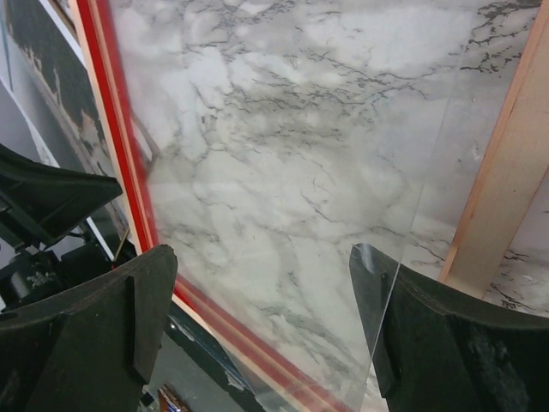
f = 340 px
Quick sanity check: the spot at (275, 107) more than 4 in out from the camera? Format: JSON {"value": true}
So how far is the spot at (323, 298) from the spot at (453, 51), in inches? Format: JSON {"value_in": 6.7}
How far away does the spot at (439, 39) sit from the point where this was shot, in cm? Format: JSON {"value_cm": 13.1}
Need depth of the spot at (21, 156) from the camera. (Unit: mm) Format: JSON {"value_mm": 318}
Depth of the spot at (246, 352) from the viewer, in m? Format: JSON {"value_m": 0.356}
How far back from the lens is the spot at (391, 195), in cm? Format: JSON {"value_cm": 17.2}
